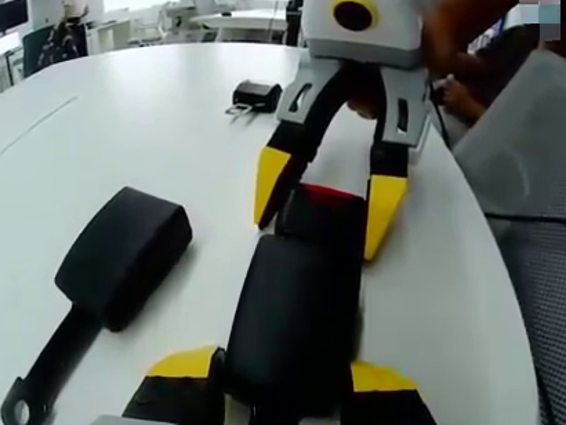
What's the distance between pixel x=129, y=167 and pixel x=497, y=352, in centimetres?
Straight line: 30.9cm.
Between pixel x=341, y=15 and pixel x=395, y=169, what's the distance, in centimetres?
About 9.9cm apart.
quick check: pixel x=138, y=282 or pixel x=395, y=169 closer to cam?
Pixel x=138, y=282 is the nearer one.
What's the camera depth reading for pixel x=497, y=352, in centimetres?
12.4cm.
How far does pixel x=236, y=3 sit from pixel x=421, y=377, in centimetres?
I'd say 477.3cm.
